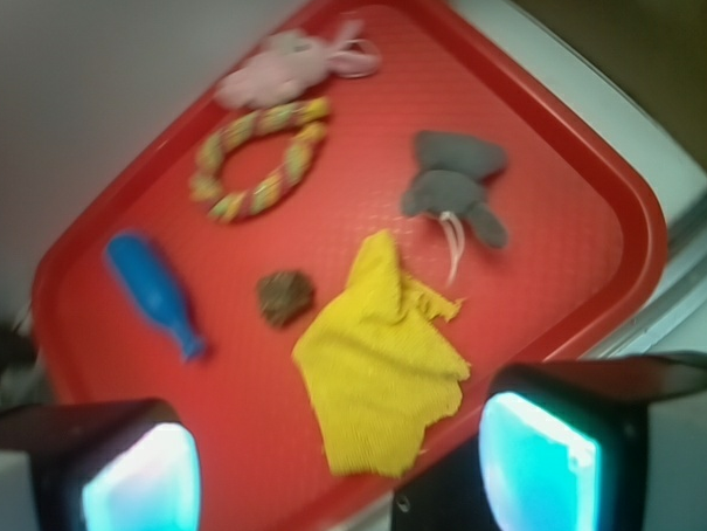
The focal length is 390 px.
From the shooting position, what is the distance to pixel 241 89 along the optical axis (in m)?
0.28

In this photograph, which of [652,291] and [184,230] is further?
[184,230]

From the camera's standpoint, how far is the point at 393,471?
231mm

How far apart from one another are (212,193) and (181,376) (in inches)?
5.51

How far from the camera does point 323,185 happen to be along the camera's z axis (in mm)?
277

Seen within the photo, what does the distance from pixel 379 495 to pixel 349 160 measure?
0.22 m

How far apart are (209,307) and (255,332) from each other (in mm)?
43

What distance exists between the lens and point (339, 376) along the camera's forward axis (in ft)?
0.81

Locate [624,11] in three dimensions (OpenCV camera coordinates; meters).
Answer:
(0.152, -0.142, 0.200)

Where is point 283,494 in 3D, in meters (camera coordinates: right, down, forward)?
(-0.048, 0.156, 0.255)

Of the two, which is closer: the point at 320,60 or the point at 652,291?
the point at 652,291

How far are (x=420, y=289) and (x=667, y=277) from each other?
144mm

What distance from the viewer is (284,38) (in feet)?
0.92

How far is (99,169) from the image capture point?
0.30 meters

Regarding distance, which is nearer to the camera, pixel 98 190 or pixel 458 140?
pixel 458 140

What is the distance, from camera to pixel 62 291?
12.83 inches

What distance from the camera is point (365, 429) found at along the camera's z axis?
243 millimetres

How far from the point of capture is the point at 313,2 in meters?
0.29

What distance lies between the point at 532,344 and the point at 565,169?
11.3 centimetres

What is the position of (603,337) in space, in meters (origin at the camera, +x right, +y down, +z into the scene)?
(0.141, 0.040, 0.213)

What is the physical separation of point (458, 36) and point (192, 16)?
19.0 cm
